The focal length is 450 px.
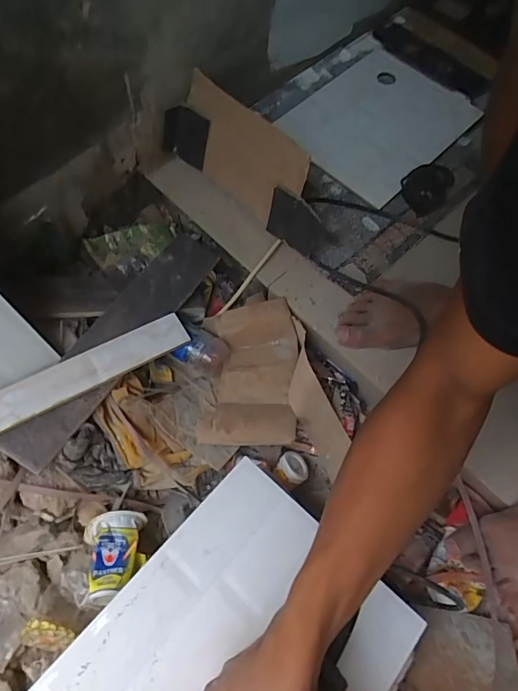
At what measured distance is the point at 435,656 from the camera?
1.641 ft

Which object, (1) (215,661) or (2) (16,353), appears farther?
(2) (16,353)

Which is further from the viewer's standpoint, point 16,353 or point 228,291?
point 228,291

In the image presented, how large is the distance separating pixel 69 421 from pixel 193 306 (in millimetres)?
238

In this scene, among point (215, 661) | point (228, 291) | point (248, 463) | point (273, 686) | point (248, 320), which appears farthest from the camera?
point (228, 291)

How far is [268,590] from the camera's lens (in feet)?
1.51

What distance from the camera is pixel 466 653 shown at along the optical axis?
0.50 m

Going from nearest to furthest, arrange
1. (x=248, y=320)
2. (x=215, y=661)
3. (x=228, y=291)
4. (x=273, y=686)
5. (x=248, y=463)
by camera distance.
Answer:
(x=273, y=686)
(x=215, y=661)
(x=248, y=463)
(x=248, y=320)
(x=228, y=291)

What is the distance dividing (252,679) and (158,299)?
468 mm

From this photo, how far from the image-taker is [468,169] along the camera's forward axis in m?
0.79

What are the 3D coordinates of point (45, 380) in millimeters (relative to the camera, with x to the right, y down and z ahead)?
(-266, 43, 562)

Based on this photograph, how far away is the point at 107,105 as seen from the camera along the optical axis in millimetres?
594

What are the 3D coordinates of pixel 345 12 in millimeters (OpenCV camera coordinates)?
(177, -684, 924)

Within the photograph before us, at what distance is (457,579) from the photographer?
1.850 feet

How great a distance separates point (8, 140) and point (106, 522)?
0.46 meters

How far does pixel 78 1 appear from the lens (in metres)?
0.46

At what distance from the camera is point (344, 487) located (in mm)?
364

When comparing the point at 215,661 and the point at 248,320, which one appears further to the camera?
the point at 248,320

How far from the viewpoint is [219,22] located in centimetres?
68.7

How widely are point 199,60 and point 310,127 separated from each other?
22.1 cm

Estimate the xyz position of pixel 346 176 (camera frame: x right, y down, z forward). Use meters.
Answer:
(0.148, -0.284, 0.758)

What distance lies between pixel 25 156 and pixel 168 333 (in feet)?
0.92

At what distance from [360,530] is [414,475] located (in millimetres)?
61
